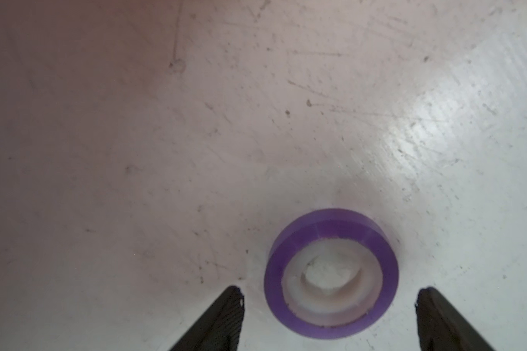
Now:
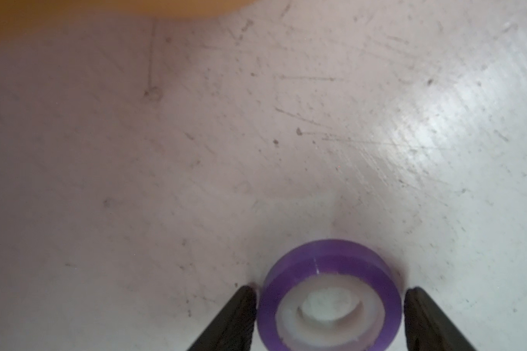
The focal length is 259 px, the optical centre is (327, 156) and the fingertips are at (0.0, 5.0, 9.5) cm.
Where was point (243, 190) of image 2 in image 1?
[256, 158]
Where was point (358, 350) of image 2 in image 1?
[359, 314]
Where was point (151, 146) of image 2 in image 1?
[173, 115]
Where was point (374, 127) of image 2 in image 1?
[376, 100]
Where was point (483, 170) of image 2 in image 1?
[474, 142]
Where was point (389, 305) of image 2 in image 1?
[386, 269]
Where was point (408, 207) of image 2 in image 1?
[407, 175]
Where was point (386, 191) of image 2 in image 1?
[387, 160]
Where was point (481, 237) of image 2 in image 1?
[473, 205]
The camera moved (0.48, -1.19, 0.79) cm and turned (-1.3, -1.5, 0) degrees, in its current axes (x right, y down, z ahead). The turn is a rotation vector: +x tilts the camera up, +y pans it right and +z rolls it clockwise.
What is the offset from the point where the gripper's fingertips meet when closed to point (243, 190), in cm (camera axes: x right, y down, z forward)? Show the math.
Same point in image 1: (256, 158)
Lens distortion: small
Corrected for the turn = (256, 158) rotated by (1.3, 1.5, 0) degrees = (263, 152)
Disparity in y = 152 − 190 = -38 px
Pixels from centre = 152 − 156 = -4 px
Depth = (focal length × move down − pixels from centre × move ahead) ÷ disparity = (259 × (-1.19) − (-4) × 0.79) ÷ (-38) = (-308.21 − (-3.16)) ÷ (-38) = -305.05 ÷ (-38) = 8.0 cm
Right of the camera = (x − centre x) × depth ÷ focal length = (243 − 327) × 8.0 ÷ 259 = -2.6 cm
Down from the camera = (y − centre y) × depth ÷ focal length = (190 − 156) × 8.0 ÷ 259 = 1.1 cm
From the fingertips = (right, down, depth) − fingertips = (-2.6, 1.1, 8.0) − (0.0, 5.0, 9.5) = (-2.6, -3.9, -1.5) cm
Between the fingers? no
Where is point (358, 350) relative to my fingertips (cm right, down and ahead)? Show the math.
Same point in image 1: (359, 314)
Lens distortion: small
Corrected for the turn = (359, 314) rotated by (1.3, 1.5, 0) degrees = (365, 307)
Disparity in y = 307 − 350 = -43 px
Pixels from centre = 307 − 156 = 151 px
Depth = (focal length × move down − pixels from centre × move ahead) ÷ disparity = (259 × (-1.19) − 151 × 0.79) ÷ (-43) = (-308.21 − 119.29) ÷ (-43) = -427.5 ÷ (-43) = 9.9 cm
Right of the camera ≈ 1.2 cm
Down from the camera ≈ 7.0 cm
From the fingertips = (right, down, depth) − fingertips = (1.2, 7.0, 9.9) − (0.0, 5.0, 9.5) = (1.2, 2.0, 0.4) cm
Between the fingers? no
